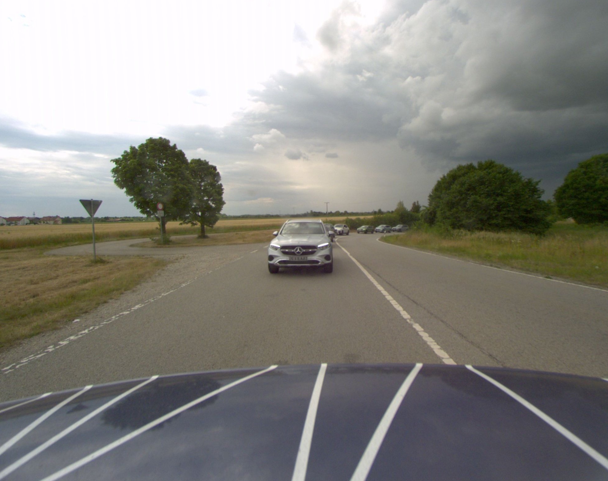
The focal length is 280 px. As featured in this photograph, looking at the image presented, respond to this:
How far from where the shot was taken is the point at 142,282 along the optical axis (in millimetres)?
8800

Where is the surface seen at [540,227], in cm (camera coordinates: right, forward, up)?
(1926, 2137, 103)

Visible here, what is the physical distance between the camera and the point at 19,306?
6.73 metres

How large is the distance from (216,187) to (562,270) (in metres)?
27.5

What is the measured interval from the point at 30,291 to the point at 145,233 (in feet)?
95.4

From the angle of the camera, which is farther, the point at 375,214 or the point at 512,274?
the point at 375,214

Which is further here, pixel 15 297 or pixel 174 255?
pixel 174 255

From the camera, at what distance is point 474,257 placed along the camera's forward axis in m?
12.8

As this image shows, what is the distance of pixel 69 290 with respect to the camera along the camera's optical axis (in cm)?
837

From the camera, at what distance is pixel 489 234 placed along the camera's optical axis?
63.3 feet

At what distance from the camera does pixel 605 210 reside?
114 feet

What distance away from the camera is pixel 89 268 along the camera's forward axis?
11.9 meters

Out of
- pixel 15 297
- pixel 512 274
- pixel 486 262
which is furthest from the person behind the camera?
pixel 486 262

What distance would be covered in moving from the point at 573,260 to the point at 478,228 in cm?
1354

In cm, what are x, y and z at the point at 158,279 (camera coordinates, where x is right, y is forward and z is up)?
(-443, 911, -118)

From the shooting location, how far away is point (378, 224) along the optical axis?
67.4 m

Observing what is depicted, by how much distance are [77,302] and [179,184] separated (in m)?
17.7

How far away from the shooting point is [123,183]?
21.1 meters

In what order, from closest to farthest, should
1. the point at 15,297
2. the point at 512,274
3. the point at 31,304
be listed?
the point at 31,304
the point at 15,297
the point at 512,274

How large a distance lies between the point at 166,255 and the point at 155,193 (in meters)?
7.47

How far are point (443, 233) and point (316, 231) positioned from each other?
56.1 feet

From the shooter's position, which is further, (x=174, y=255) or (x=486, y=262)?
(x=174, y=255)

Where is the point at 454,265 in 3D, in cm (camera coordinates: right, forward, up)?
(585, 1051, -94)
